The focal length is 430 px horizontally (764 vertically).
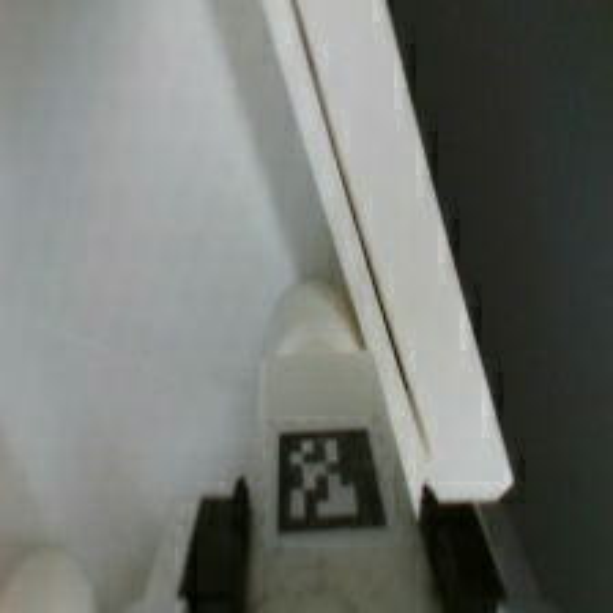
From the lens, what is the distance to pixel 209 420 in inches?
6.37

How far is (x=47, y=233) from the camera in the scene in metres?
0.147

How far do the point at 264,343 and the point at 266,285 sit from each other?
12mm

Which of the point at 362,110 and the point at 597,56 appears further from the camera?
the point at 597,56

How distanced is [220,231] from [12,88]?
0.069m

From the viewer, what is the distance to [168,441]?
16.2cm

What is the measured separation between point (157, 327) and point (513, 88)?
13.3 centimetres

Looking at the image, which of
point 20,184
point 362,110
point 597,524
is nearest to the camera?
point 362,110

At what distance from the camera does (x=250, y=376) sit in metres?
0.160

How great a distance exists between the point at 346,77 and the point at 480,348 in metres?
0.084

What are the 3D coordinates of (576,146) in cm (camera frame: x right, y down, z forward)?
(9.5, -3.1, 15.5)

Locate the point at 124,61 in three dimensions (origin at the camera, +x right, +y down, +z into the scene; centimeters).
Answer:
(-6.0, -4.4, 14.0)

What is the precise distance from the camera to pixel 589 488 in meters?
0.178

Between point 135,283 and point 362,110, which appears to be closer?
point 362,110

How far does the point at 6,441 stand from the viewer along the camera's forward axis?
15.7 centimetres

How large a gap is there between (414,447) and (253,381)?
0.060 metres

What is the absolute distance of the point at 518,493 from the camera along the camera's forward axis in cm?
17.6

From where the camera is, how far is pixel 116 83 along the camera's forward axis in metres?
0.141

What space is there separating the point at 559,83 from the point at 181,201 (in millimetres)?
133

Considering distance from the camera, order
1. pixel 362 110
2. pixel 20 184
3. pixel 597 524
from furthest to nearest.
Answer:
pixel 597 524 > pixel 20 184 > pixel 362 110

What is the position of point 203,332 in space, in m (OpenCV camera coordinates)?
(-0.039, 0.006, 0.157)

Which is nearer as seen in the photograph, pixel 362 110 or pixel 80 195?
pixel 362 110

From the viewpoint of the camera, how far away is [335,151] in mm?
125
